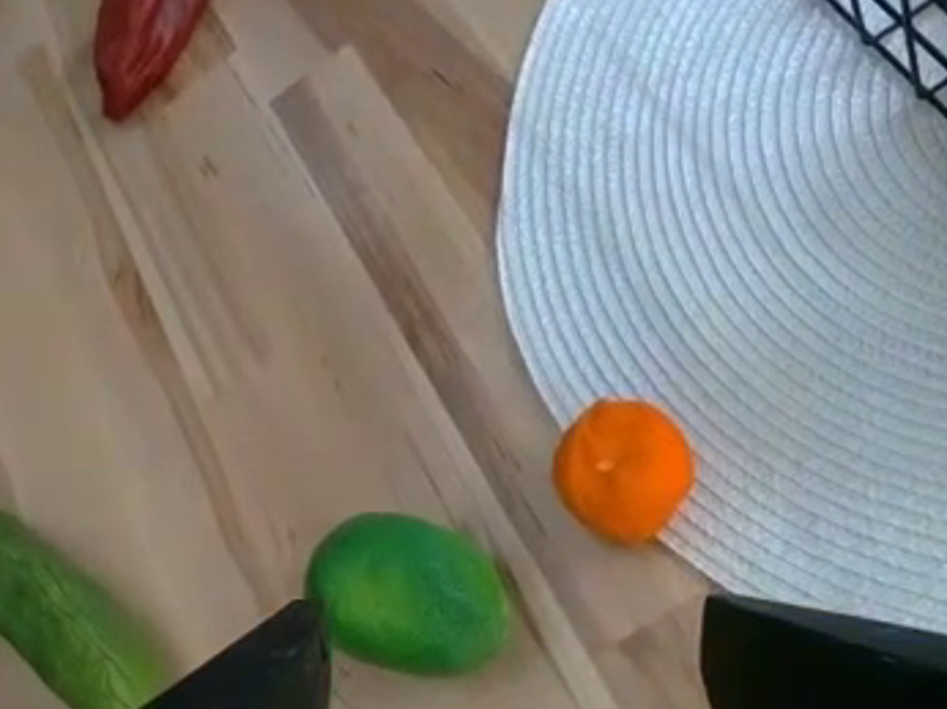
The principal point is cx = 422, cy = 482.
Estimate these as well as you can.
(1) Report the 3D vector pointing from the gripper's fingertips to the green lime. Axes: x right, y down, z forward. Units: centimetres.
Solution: (-1.9, 1.5, 15.2)
